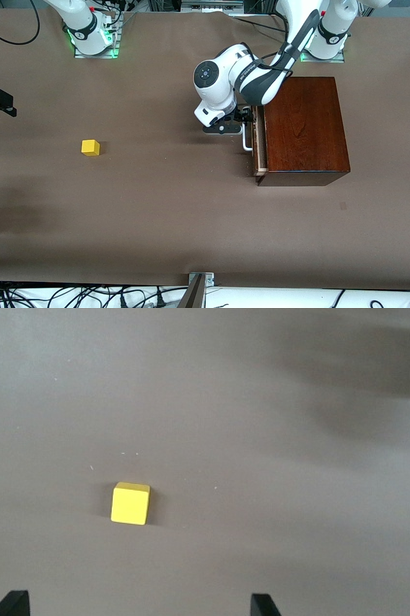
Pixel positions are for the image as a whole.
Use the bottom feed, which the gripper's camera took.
To bring the tool in line with the block at (131, 502), nudge it left.
The distance from the camera to the block at (131, 502) is 54 cm.
